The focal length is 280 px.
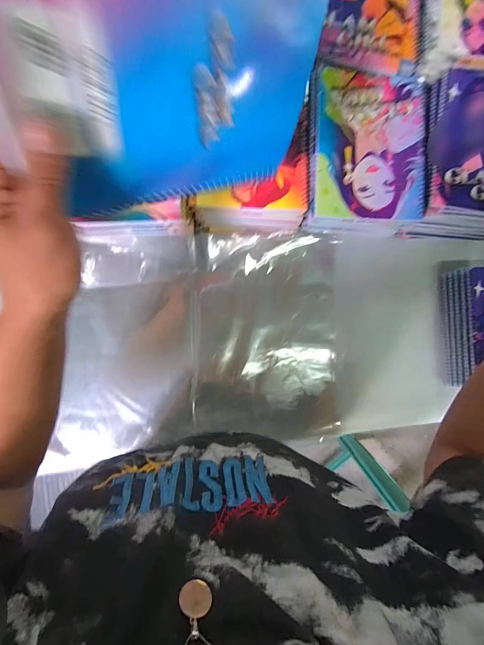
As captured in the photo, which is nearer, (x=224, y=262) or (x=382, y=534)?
(x=382, y=534)

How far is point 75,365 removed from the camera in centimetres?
43.1

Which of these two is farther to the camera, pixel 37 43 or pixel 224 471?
pixel 224 471

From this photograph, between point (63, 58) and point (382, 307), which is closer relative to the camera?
point (63, 58)

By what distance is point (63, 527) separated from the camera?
19.7cm

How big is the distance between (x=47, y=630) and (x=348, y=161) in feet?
1.643

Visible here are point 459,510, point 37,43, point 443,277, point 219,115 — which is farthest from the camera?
point 443,277

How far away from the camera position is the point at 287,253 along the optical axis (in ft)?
1.531

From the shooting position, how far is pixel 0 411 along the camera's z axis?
0.213m

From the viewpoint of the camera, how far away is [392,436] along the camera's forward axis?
119.5 centimetres

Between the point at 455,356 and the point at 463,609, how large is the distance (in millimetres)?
409

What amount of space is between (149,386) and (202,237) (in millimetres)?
259

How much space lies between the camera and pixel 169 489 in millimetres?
219

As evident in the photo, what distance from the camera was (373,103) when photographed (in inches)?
14.92

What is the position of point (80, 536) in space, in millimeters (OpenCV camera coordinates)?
(-110, 145, 191)

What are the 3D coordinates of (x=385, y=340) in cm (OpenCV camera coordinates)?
(25.6, 3.2, 49.9)

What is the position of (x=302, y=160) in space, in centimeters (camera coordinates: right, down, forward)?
(8.1, -21.7, 37.5)

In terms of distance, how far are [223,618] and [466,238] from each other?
0.598 meters

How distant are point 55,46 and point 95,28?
22 millimetres

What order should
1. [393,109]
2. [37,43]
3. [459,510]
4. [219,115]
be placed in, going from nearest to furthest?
1. [37,43]
2. [219,115]
3. [459,510]
4. [393,109]

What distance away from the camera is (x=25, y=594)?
0.150m

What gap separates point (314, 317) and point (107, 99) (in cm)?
39.4

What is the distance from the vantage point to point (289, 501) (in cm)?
22.4
